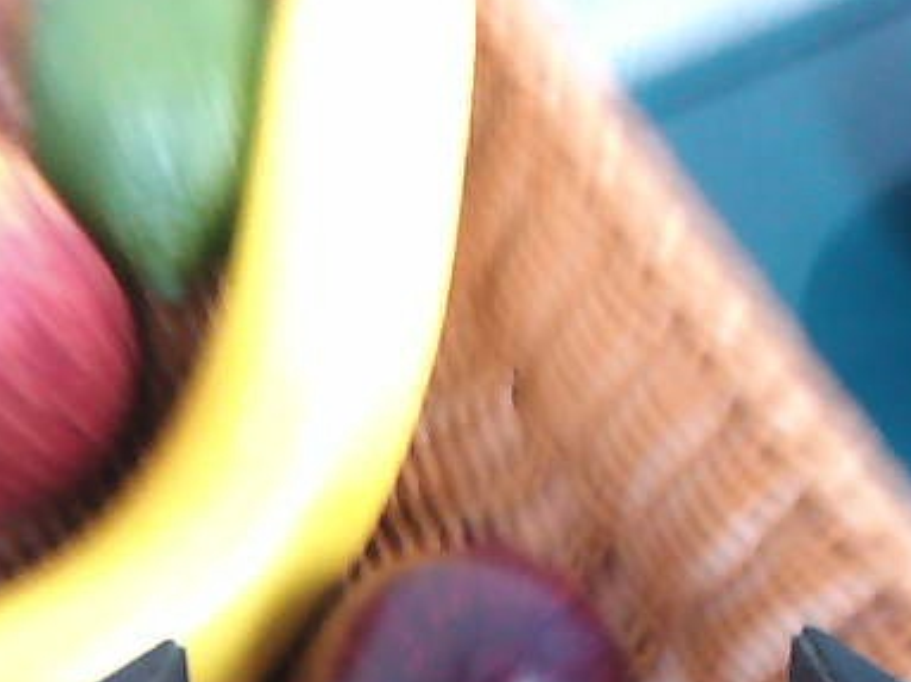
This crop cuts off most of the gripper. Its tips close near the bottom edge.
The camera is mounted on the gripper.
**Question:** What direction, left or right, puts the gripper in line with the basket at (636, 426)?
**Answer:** Right

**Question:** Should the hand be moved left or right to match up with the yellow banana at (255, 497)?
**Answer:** Left

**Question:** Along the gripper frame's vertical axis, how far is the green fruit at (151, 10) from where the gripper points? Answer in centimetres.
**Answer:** 6.9 centimetres up

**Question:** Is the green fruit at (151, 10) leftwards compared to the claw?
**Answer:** Yes

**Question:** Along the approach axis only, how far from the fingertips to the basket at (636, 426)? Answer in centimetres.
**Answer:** Approx. 9.9 centimetres

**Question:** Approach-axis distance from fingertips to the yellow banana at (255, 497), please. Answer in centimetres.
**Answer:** Approx. 6.9 centimetres

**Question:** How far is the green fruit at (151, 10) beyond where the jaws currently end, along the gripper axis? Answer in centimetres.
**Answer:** Approx. 12.7 centimetres

